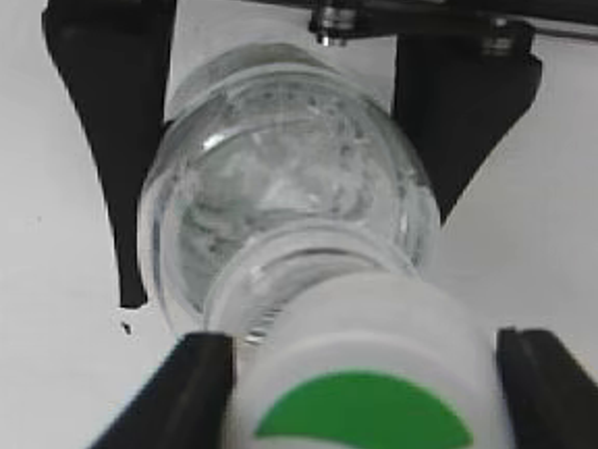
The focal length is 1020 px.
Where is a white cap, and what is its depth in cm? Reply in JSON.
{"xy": [366, 435], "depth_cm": 10.1}
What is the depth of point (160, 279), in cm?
18.8
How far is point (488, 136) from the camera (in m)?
0.22
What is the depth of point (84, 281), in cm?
29.8
